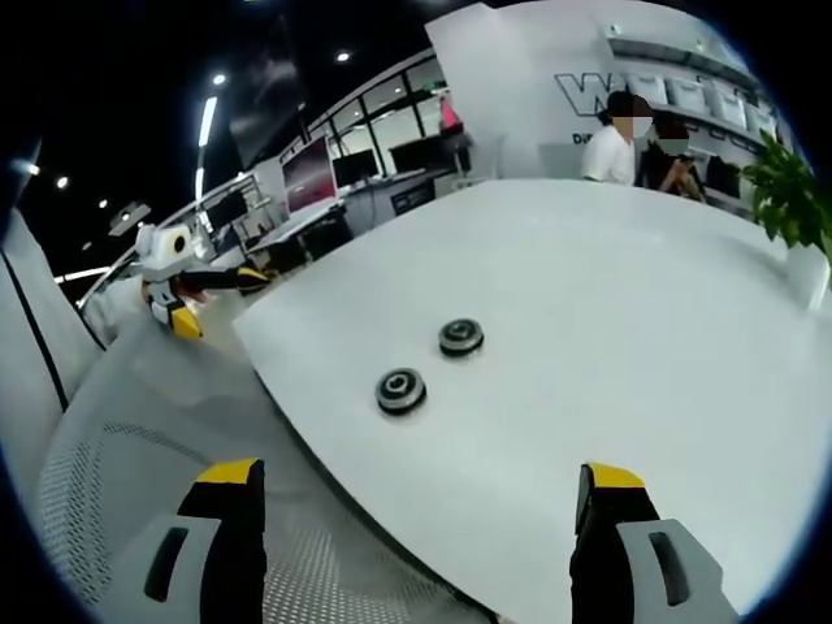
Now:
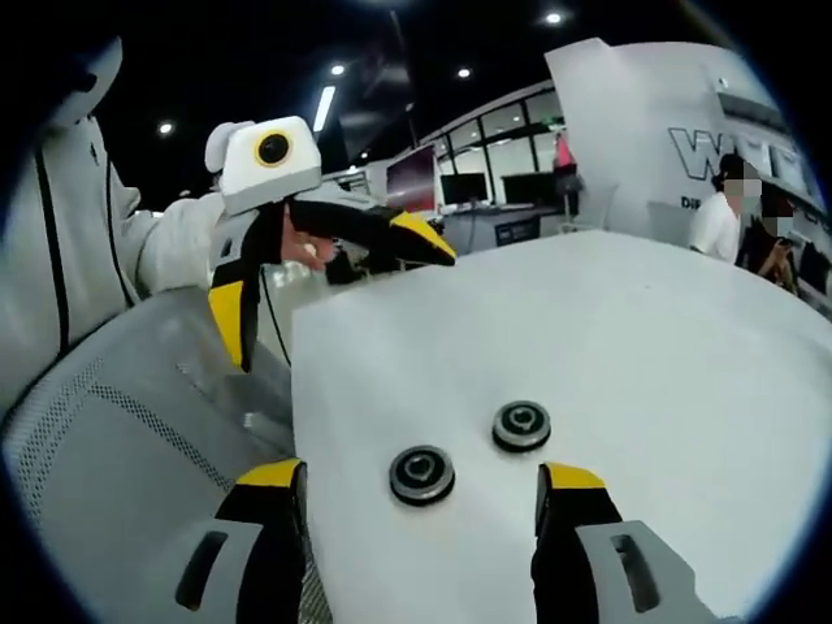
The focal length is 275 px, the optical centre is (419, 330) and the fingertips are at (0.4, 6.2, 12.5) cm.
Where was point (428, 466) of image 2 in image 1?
[403, 381]
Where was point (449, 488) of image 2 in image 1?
[423, 392]
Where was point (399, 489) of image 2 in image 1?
[386, 403]
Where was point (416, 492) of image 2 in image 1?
[399, 401]
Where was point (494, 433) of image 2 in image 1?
[441, 346]
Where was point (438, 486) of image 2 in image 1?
[415, 393]
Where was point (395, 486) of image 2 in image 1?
[382, 402]
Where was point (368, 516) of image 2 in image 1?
[367, 431]
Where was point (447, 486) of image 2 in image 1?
[422, 391]
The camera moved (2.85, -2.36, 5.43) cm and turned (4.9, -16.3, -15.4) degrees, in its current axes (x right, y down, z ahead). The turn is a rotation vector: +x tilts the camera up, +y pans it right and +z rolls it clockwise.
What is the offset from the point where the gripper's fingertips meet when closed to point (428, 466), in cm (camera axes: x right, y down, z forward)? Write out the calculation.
Match in image 1: (403, 381)
Lens distortion: too large to triangulate
Depth ≈ 15.9 cm
Right of the camera ≈ 0.6 cm
Down from the camera ≈ 8.5 cm
From the fingertips = (right, down, depth) − fingertips = (0.6, 8.5, 15.9) − (0.4, 6.2, 12.5) = (0.2, 2.3, 3.4) cm
If I closed now, would that point be between the fingertips? no
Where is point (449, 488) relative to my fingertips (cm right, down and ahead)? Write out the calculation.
Match in image 1: (423, 392)
Lens distortion: too large to triangulate
Depth ≈ 15.1 cm
Right of the camera ≈ 1.9 cm
Down from the camera ≈ 9.8 cm
From the fingertips = (right, down, depth) − fingertips = (1.9, 9.8, 15.1) − (0.4, 6.2, 12.5) = (1.5, 3.6, 2.6) cm
If I closed now, would that point be between the fingertips? no
